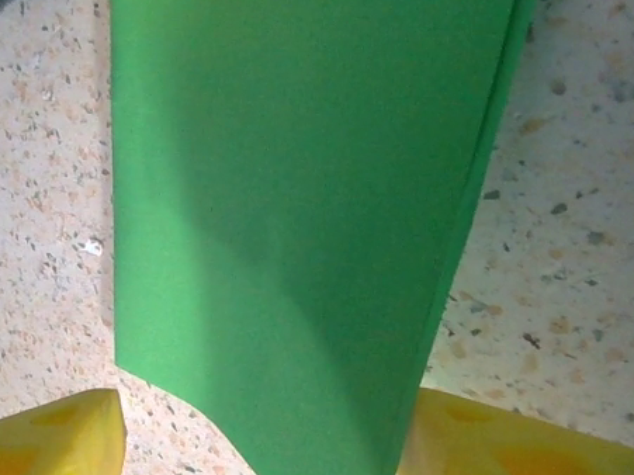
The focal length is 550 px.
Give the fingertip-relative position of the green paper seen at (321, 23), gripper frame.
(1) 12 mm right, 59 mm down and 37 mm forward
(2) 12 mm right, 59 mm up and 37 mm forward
2
